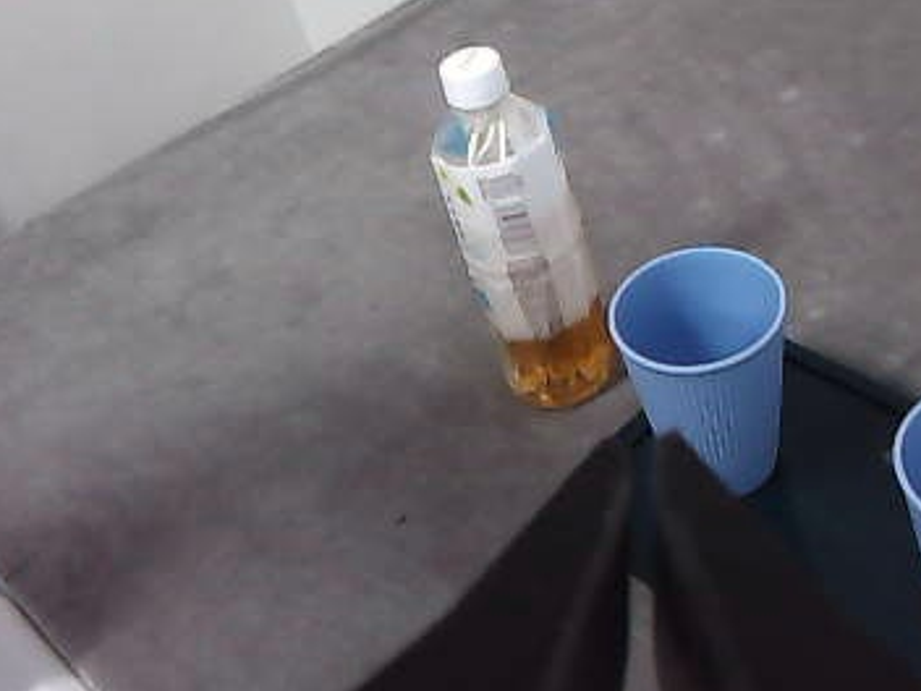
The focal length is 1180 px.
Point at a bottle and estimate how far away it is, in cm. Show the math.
Pixel: (495, 158)
Endpoints: (462, 245), (576, 207)
Span in pixels = sqrt((576 - 462)^2 + (245 - 207)^2) = 120 px
Actual span ≈ 6.2 cm
Depth = focal length * actual span / span in pixels = 1180 * 6.2 / 120 = 61.0 cm
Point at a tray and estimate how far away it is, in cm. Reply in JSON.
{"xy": [833, 503], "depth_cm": 57.5}
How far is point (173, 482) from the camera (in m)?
0.674
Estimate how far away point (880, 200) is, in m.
0.760
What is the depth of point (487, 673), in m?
0.078
